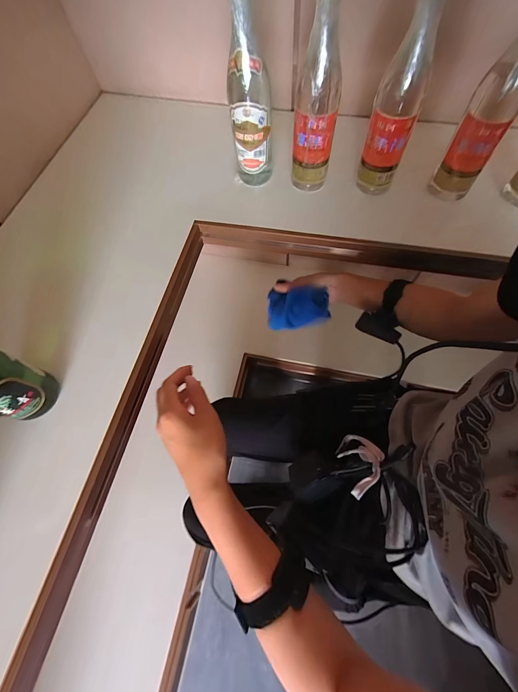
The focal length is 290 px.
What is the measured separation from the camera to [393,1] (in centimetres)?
44.3

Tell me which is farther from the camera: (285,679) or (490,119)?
(490,119)

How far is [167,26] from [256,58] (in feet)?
0.79

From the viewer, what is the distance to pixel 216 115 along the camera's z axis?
683mm

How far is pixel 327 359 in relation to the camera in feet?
3.08

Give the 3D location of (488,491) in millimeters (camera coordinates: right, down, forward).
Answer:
(172, 108, 217)

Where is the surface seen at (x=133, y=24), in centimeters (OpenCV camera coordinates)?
(-22.7, -58.2, 50.9)

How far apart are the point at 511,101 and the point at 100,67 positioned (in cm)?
80.5

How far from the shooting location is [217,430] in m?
0.30

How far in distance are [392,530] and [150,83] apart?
3.203ft

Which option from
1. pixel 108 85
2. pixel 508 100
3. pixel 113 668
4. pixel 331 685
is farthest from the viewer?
pixel 113 668

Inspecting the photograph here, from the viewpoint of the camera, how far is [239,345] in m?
0.92

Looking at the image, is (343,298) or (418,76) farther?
(343,298)

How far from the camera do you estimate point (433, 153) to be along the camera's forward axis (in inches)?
25.19

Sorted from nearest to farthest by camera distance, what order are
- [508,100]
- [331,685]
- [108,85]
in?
[331,685] < [508,100] < [108,85]

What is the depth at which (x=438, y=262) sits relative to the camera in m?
0.49

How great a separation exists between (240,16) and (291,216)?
449 mm

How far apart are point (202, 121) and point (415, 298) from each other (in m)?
0.68

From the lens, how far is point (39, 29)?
556 mm

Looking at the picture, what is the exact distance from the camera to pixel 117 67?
0.63 meters

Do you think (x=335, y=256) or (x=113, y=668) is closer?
(x=335, y=256)

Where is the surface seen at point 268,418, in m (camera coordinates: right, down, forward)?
(0.020, 0.144, 0.589)

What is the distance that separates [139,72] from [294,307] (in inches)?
24.78
